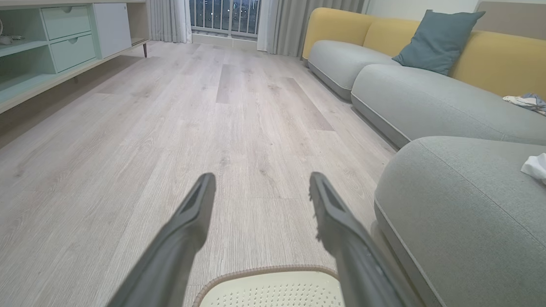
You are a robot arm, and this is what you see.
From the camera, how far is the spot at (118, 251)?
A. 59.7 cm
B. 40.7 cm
A
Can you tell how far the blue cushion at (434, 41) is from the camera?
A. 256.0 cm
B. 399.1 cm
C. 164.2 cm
C
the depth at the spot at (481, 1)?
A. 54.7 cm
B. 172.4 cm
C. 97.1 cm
B
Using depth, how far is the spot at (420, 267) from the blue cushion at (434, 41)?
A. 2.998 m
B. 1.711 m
B
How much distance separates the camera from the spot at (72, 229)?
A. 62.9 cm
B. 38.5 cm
A
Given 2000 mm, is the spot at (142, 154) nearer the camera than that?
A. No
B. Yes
B
